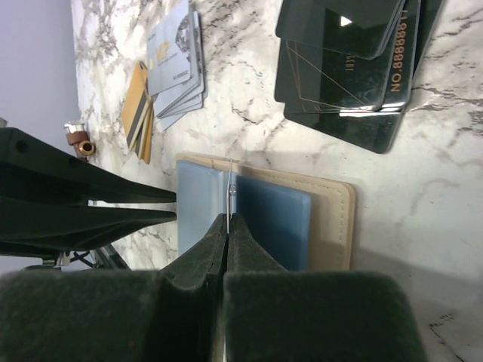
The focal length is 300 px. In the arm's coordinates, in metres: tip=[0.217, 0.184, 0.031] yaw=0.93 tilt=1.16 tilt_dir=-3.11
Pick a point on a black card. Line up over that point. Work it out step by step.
Black card: at (355, 28)
Going straight down, the gripper lands at: (262, 217)
Gap right in the image ≈ 0.062 m
Gap up in the image ≈ 0.075 m
Image right, in the arm's axes = (cos(yaw), sin(yaw)) = (cos(0.93), sin(0.93)) = (0.598, 0.802)
Image up, in the arm's axes = (-sin(yaw), cos(yaw)) = (-0.802, 0.598)
Move = gap right × image right + gap up × image up = 0.062 × (0.598, 0.802) + 0.075 × (-0.802, 0.598) = (-0.023, 0.095) m
New position = tip + move = (0.217, 0.184) + (-0.023, 0.095) = (0.194, 0.279) m
Length of the move = √((-0.023)² + 0.095²) = 0.098 m
Lined up already (within 0.02 m)? 0.098 ≥ 0.02, so no
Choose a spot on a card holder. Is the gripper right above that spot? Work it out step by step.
Card holder: at (275, 210)
Going straight down, the gripper lands at: (262, 217)
Gap right in the image ≈ 0.021 m
Gap up in the image ≈ 0.007 m
Image right, in the arm's axes = (cos(yaw), sin(yaw)) = (cos(0.93), sin(0.93)) = (0.598, 0.802)
Image up, in the arm's axes = (-sin(yaw), cos(yaw)) = (-0.802, 0.598)
Move = gap right × image right + gap up × image up = 0.021 × (0.598, 0.802) + 0.007 × (-0.802, 0.598) = (0.007, 0.021) m
New position = tip + move = (0.217, 0.184) + (0.007, 0.021) = (0.224, 0.205) m
Length of the move = √(0.007² + 0.021²) = 0.022 m
Lined up (within 0.02 m)? 0.022 ≥ 0.02, so no
